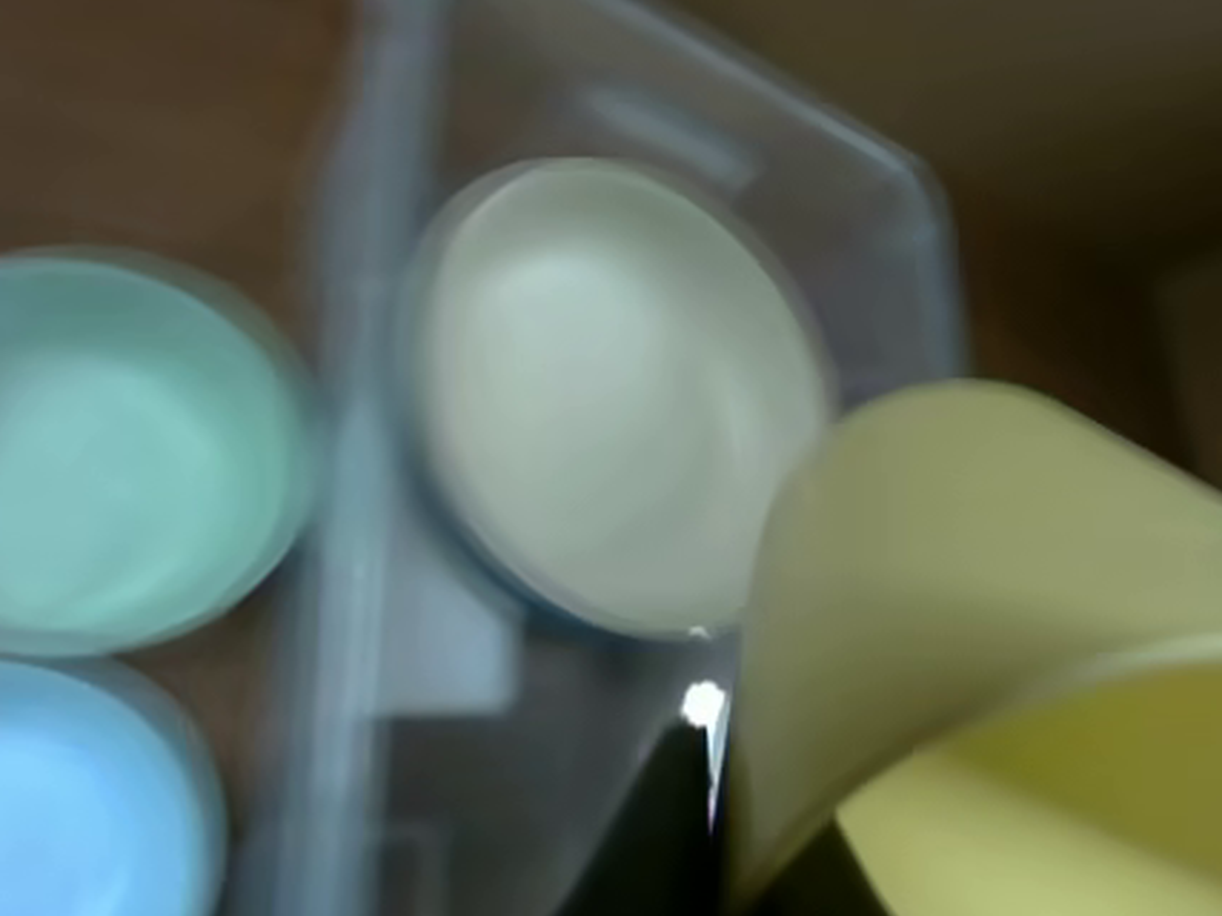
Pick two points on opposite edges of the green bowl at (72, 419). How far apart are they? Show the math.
Real size: about 12.4 cm
Edge pixels: (42, 249), (102, 651)
Size in pixels = sqrt((102 - 42)^2 + (651 - 249)^2) = 406 px
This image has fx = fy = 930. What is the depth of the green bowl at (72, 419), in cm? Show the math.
Depth = focal length * real size / size in pixels = 930 * 12.4 / 406 = 28.4 cm
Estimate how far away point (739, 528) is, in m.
0.426
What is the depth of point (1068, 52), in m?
0.639
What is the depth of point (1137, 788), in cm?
12.1
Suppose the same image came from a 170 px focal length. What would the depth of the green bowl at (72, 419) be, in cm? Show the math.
Depth = focal length * real size / size in pixels = 170 * 12.4 / 406 = 5.2 cm
